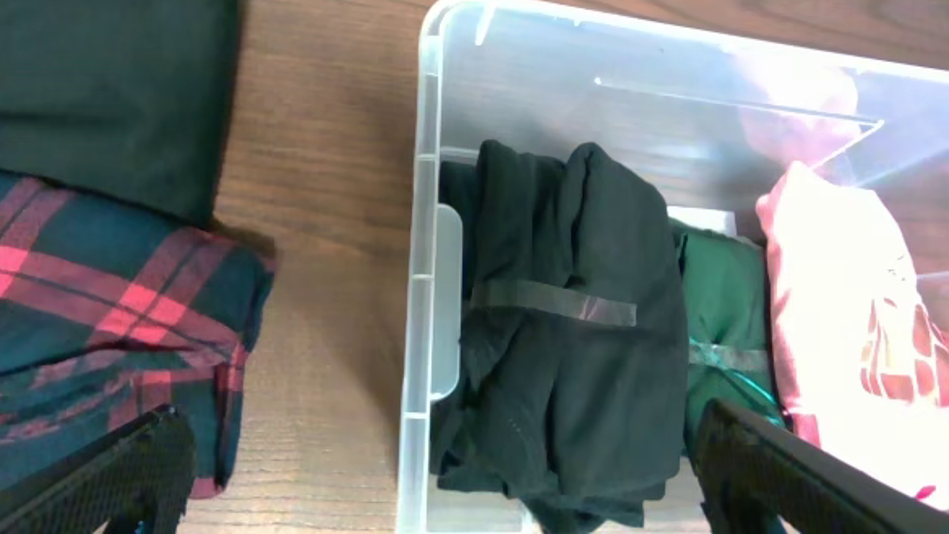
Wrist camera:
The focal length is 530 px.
**Is the green garment at (719, 260) inside 0.5 m of the manipulator's finger tips? (Y/N)**
Y

**Determine how far the end effector tips are from the pink garment at (860, 346).**
Distance from the fingertips to the pink garment at (860, 346): 0.322 m.

**you're the gripper. is the plaid less than 0.13 m from your fingertips? (Y/N)**
N

**fingertips to the black garment at (557, 421) under 0.069 m? (Y/N)**
N

